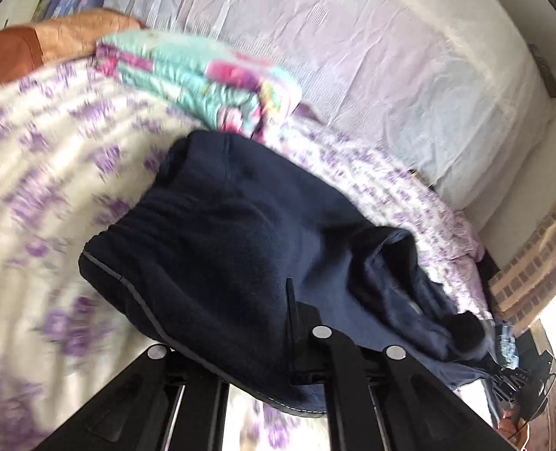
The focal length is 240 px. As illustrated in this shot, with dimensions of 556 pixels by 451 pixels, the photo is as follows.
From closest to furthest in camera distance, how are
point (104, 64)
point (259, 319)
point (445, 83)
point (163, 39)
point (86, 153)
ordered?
point (259, 319) < point (86, 153) < point (104, 64) < point (163, 39) < point (445, 83)

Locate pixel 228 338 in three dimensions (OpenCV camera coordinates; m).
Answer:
(-0.018, 0.040, 0.076)

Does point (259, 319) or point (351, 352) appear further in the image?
point (259, 319)

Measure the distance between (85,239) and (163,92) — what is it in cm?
32.1

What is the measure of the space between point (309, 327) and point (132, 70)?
19.37 inches

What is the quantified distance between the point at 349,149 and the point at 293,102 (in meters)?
0.221

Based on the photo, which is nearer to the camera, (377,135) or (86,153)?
(86,153)

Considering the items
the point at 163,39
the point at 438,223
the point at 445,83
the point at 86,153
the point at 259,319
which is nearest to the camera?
the point at 259,319

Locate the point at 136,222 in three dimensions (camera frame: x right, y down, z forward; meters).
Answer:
(-0.078, -0.002, 0.114)

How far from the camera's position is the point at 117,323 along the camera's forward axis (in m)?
0.115

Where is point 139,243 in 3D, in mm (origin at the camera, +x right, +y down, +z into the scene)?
(-69, 9, 103)

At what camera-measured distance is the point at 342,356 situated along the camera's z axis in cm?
6.4

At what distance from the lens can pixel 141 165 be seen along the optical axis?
8.56 inches

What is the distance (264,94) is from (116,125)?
23.5 cm

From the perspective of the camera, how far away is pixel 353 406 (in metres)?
0.044

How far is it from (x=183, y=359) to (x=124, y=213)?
0.155 metres

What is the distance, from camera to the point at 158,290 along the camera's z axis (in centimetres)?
8.4

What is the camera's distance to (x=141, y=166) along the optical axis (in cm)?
21.7

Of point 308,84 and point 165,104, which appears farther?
point 308,84

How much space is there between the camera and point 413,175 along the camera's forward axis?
0.735m

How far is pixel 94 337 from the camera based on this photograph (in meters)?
0.098

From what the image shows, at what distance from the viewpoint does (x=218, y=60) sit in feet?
1.081

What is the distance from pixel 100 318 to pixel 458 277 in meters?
0.925
